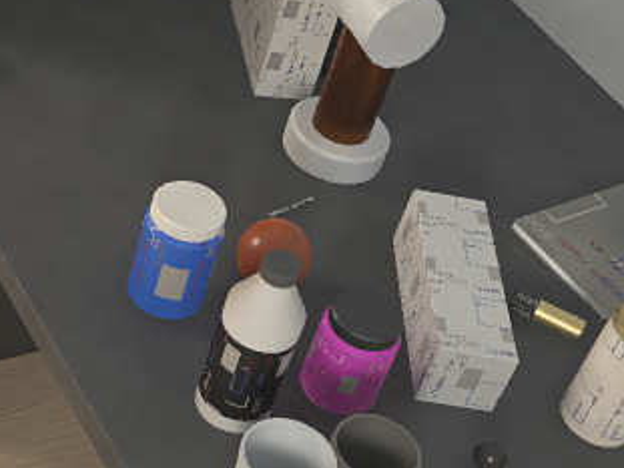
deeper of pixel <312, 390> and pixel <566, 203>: Pixel <566, 203>.
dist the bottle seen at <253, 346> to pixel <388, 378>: 0.2 m.
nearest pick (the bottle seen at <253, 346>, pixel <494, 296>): The bottle seen at <253, 346>.
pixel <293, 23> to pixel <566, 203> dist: 0.3 m.
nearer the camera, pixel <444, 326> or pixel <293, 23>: Pixel <444, 326>.
